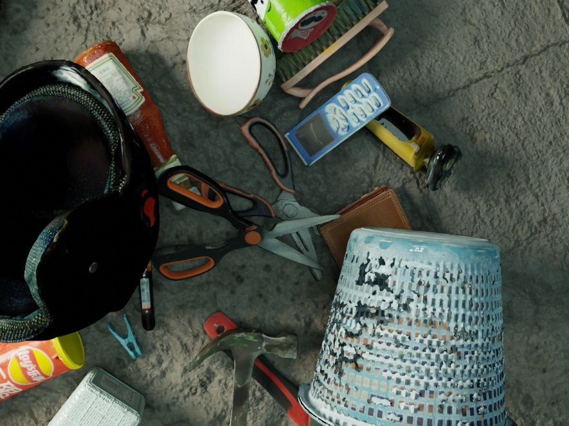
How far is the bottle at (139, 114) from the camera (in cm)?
67.9
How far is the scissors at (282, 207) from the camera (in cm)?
71.5
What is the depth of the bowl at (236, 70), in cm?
67.1
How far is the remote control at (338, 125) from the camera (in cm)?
68.5
